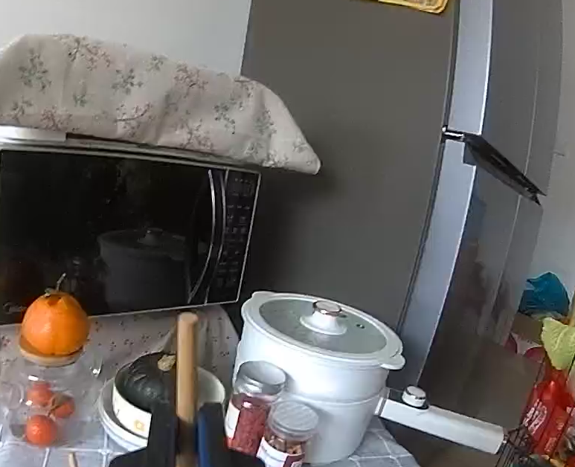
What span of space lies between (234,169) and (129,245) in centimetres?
21.7

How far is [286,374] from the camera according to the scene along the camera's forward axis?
1.783 feet

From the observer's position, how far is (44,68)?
0.461 metres

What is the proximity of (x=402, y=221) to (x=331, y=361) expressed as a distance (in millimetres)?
366

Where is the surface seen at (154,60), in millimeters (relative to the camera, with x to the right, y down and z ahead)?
(-170, -243, 581)

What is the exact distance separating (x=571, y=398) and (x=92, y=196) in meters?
0.730

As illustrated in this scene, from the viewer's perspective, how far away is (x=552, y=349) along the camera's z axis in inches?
20.36

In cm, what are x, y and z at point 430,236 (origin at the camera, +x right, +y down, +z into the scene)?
(25.2, 0.0, 78.0)

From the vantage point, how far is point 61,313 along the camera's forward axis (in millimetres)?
457

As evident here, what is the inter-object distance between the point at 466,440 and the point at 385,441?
0.149 m

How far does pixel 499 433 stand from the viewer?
571mm

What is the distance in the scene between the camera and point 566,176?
261.0 centimetres

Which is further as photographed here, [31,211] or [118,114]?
[118,114]

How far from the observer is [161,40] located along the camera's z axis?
0.938m

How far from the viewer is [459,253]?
0.751 metres

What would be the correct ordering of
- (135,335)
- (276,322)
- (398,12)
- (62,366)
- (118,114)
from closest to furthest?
1. (62,366)
2. (118,114)
3. (276,322)
4. (135,335)
5. (398,12)

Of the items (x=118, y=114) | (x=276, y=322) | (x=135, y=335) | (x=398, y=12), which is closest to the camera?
(x=118, y=114)

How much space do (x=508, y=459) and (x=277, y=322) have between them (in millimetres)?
461

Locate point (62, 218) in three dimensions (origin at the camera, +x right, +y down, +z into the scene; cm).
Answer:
(-29.1, -2.5, 54.8)

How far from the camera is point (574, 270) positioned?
251.7 cm

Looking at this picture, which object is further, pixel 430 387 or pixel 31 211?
pixel 430 387

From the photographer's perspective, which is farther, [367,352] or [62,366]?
[367,352]

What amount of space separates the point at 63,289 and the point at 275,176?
0.559m
